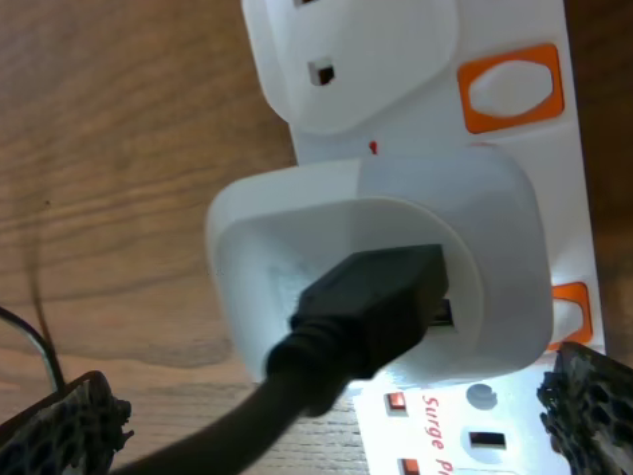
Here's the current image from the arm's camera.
Q: Quick one: depth of pixel (201, 200)? Report lengths in centimeters. Just the number.
A: 15.7
Q: Let me know the depth of pixel (189, 24). Report lengths in centimeters. Just the number.
A: 14.2
Q: which one closer to camera, pixel (452, 110) or pixel (204, 389)?
A: pixel (452, 110)
Q: Of pixel (24, 416) and pixel (539, 458), which has the smaller depth?
A: pixel (24, 416)
Q: What's the 3D distance pixel (201, 200) to pixel (189, 24)? Report lengths in centimeters. Just the number.
A: 5.9
Q: Please report the distance between the lens and pixel (284, 34). Report lengths in centimeters. Just the number.
A: 10.3
